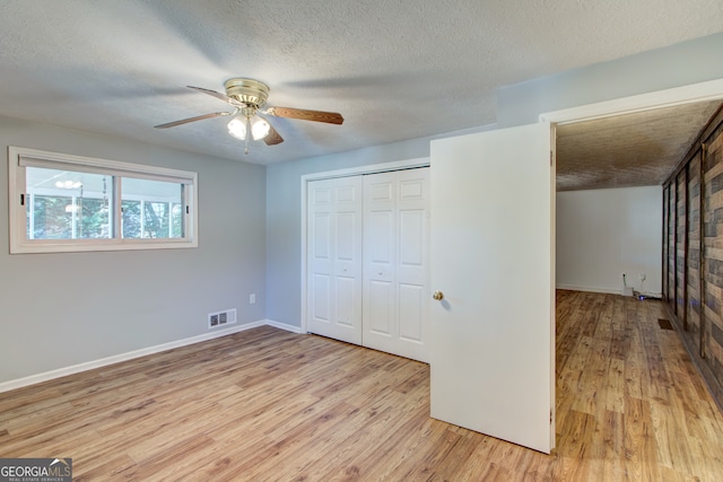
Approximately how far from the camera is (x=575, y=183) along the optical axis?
248 inches

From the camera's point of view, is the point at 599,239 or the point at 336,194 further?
the point at 599,239

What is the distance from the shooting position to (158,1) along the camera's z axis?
139cm

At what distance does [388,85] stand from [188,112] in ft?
5.34

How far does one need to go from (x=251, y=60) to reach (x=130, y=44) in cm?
59

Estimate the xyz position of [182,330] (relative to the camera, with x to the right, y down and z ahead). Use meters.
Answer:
(-2.13, 1.06, 3.94)

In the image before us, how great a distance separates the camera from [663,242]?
6.39m

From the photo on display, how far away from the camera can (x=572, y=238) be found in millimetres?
7664

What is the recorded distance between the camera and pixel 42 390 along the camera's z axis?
2838mm

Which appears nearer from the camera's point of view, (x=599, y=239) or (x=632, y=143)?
(x=632, y=143)

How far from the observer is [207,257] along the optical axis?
13.7 feet

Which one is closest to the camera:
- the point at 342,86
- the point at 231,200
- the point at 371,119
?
the point at 342,86

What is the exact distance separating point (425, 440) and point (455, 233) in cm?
137

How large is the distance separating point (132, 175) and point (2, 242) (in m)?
1.19

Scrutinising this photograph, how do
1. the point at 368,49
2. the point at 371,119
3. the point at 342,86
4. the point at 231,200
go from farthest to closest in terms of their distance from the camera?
1. the point at 231,200
2. the point at 371,119
3. the point at 342,86
4. the point at 368,49

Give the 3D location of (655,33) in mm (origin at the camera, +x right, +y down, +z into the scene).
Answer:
(1425, -1006, 1607)

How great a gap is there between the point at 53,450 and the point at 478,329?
276cm

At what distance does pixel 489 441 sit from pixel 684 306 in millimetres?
3811

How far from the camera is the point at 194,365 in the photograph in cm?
336

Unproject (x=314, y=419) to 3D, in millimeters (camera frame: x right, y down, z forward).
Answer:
(-338, 1288, 2396)

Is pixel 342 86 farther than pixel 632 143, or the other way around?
pixel 632 143

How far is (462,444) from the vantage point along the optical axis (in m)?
2.11

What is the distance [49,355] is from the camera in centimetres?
304
